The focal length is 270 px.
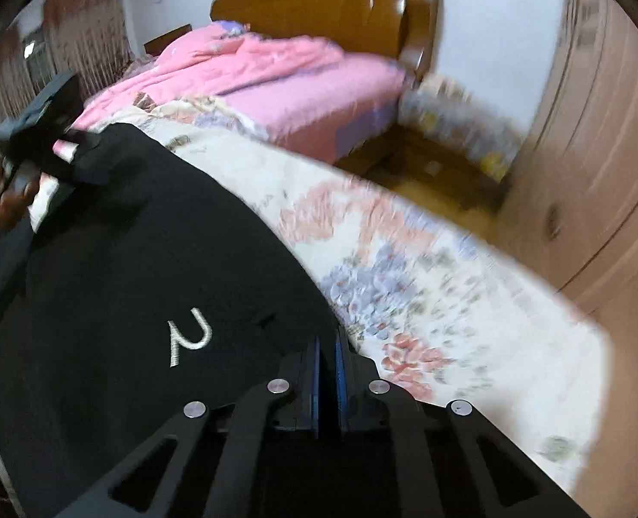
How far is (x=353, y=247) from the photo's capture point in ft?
0.573

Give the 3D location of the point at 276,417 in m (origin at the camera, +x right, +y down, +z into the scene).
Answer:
(-0.013, 0.046, 0.067)

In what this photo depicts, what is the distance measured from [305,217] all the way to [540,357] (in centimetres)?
19.6

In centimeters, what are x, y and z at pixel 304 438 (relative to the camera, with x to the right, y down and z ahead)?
(-0.4, 5.0, 6.1)

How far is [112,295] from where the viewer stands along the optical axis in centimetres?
16.2

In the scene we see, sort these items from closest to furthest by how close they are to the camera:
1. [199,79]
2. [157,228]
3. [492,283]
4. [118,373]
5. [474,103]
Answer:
[118,373] → [492,283] → [157,228] → [199,79] → [474,103]

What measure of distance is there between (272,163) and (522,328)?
0.802ft

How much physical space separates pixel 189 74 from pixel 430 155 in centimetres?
108.0

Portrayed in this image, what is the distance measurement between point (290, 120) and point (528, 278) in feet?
2.144

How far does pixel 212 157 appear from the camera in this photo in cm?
24.9

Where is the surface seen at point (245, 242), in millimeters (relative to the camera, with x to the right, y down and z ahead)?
(-52, -12, 183)

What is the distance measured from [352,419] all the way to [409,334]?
0.275 ft

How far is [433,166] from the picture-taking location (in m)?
1.100

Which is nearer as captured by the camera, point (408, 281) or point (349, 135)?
point (408, 281)

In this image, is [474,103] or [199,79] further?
[474,103]

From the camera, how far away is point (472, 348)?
0.130 meters

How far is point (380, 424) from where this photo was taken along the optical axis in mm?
63

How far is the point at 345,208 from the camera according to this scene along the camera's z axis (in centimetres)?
19.6

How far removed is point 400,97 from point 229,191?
43.68 inches

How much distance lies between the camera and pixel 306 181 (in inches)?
8.49

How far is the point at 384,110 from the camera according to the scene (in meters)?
0.949

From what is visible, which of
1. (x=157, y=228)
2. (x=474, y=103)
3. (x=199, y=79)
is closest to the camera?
(x=157, y=228)

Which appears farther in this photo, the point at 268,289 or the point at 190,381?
the point at 268,289
